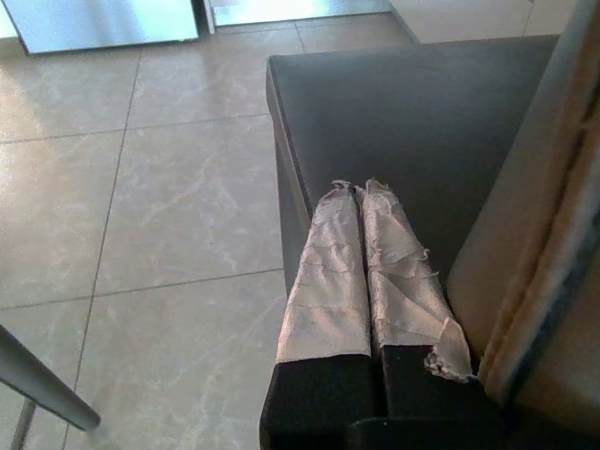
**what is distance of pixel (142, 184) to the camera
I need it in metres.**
1.052 metres.

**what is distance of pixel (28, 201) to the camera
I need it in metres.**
1.020 metres.

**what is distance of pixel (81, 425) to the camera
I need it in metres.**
0.674 metres.

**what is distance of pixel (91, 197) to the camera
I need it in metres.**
1.026 metres.

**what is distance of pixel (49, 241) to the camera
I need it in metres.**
0.944 metres.

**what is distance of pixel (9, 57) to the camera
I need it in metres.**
1.419 metres.

